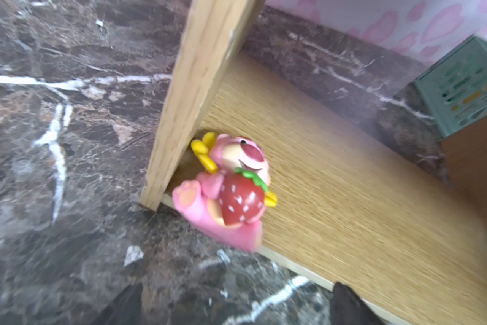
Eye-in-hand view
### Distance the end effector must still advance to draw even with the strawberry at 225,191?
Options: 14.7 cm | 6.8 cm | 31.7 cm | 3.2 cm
3.2 cm

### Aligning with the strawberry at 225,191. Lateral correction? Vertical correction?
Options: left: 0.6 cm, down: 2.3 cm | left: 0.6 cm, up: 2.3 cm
left: 0.6 cm, up: 2.3 cm

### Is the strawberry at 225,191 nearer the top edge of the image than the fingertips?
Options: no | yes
yes

